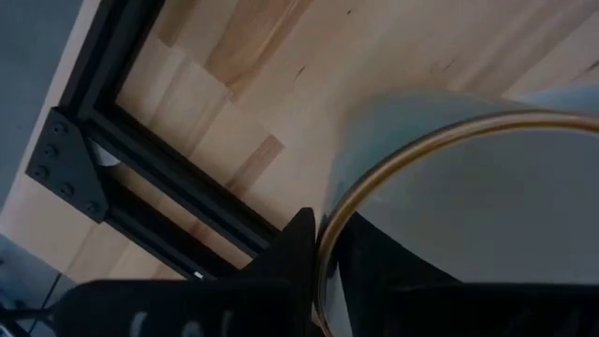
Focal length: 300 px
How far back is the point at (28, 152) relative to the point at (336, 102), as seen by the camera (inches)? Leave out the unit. 1.9
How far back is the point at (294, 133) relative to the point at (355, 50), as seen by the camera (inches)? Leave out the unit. 1.0
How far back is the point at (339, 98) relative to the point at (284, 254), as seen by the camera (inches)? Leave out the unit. 4.5
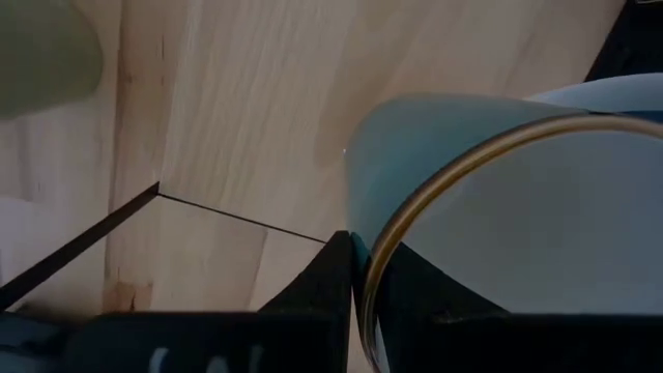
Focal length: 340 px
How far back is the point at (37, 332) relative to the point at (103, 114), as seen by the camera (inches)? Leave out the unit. 2.1
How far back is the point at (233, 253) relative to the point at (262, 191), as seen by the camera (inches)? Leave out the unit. 2.3
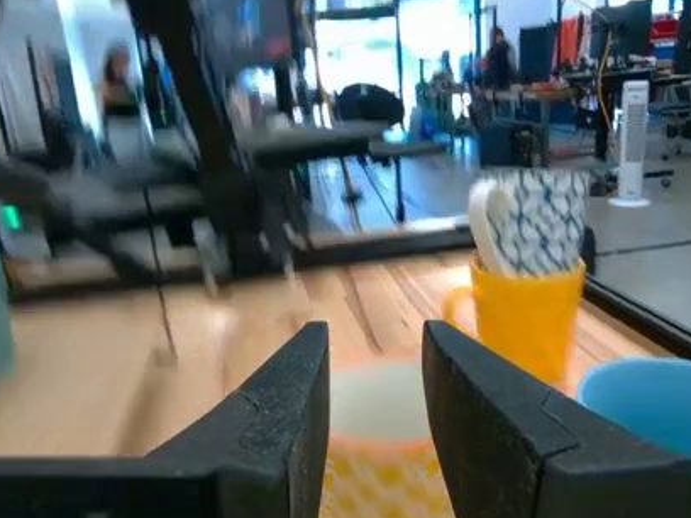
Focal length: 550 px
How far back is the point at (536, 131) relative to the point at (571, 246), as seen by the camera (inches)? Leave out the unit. 150.4
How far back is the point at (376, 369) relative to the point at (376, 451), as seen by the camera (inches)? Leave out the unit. 2.8
